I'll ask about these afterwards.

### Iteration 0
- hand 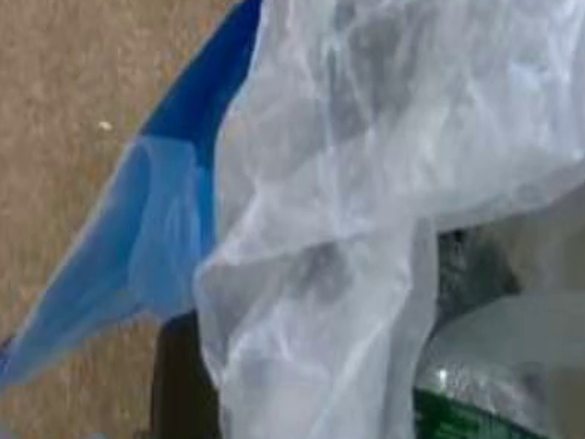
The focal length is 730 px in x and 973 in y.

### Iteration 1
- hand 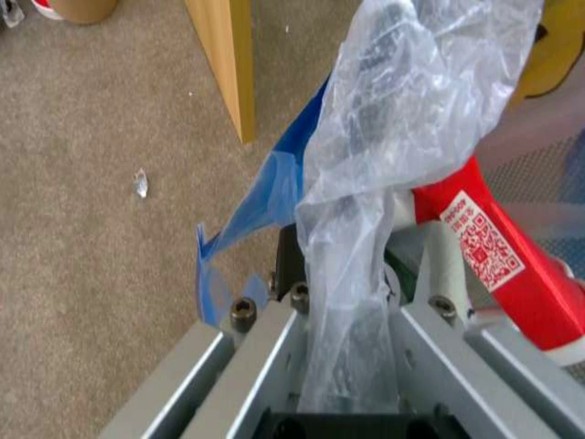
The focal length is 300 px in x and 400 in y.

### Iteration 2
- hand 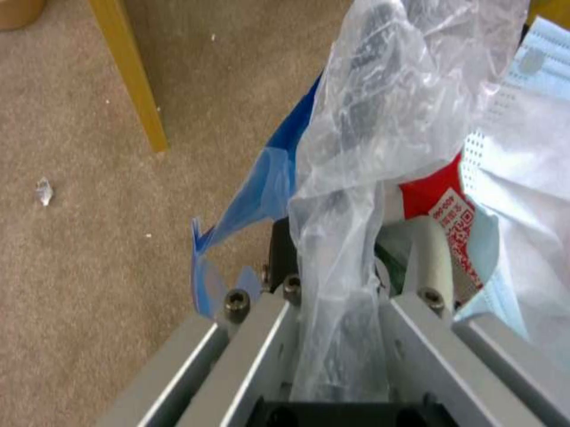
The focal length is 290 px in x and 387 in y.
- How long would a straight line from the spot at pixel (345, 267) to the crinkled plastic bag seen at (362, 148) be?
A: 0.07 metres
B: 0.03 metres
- B
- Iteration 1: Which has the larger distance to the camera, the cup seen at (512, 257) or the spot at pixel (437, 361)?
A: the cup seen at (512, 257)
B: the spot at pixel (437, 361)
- A
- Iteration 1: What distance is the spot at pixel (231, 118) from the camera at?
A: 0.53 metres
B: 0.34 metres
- A
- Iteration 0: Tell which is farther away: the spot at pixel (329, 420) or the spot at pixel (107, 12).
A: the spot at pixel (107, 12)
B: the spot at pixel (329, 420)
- A
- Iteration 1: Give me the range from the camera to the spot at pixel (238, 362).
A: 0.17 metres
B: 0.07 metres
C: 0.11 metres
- B
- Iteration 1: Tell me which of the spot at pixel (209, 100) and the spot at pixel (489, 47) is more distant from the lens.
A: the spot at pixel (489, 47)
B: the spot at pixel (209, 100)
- B
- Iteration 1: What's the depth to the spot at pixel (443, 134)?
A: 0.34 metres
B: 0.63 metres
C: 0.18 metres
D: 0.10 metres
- D
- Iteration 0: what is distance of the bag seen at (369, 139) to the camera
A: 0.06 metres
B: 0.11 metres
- B
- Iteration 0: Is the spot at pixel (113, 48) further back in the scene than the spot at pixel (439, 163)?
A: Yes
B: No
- A
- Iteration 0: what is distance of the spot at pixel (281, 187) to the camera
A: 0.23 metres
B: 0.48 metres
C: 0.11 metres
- C
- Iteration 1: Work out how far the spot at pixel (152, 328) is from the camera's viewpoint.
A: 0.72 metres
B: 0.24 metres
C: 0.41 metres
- C
